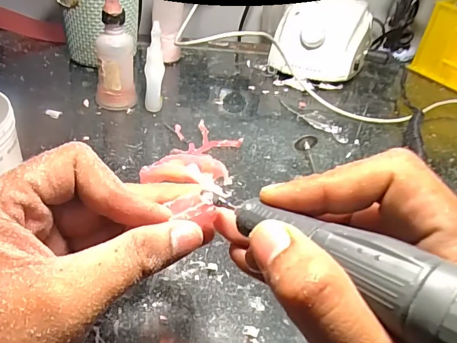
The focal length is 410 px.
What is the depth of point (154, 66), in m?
0.404
